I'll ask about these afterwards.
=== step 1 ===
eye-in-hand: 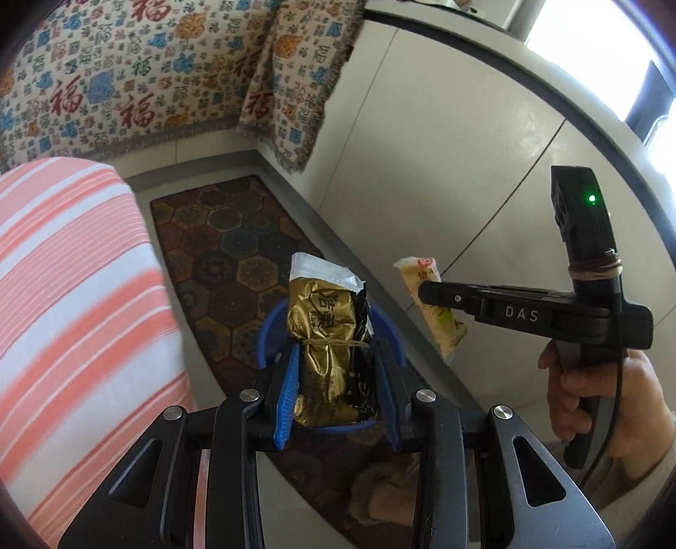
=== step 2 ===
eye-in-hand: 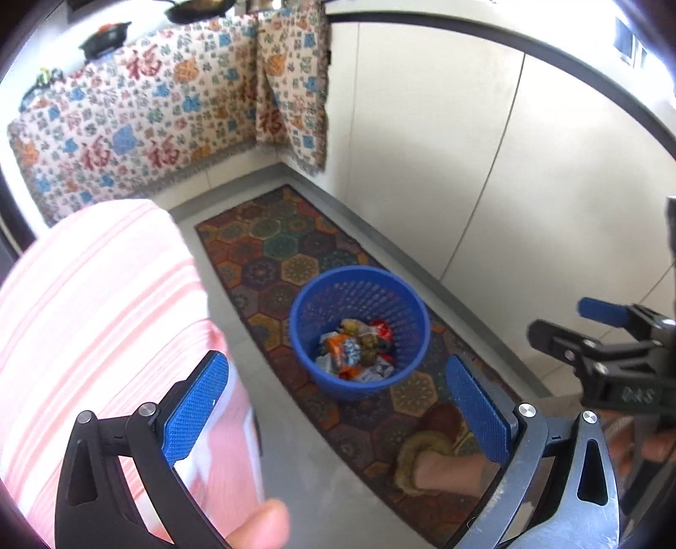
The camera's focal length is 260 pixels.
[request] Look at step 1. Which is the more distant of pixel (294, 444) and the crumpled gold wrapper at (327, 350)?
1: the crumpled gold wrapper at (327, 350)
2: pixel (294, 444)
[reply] 2
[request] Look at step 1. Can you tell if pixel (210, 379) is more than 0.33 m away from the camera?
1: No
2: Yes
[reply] 2
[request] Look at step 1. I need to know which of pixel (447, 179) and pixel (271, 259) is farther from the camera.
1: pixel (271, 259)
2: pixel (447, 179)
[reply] 1
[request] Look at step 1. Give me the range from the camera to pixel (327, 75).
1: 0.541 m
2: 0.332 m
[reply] 1
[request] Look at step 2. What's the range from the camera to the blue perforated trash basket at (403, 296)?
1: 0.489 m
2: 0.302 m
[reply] 1
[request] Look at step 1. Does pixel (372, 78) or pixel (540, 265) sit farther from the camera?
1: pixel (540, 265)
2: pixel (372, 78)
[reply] 2
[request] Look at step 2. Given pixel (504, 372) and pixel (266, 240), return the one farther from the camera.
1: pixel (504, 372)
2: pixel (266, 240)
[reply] 2
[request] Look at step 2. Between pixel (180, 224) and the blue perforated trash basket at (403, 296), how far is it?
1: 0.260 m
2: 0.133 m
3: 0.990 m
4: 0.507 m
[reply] 3
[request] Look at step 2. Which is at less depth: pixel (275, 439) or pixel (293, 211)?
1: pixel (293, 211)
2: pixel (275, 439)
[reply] 2
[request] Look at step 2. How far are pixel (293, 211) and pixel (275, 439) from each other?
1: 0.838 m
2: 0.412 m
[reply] 1
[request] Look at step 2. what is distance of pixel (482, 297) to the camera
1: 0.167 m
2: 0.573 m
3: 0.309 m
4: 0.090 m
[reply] 2
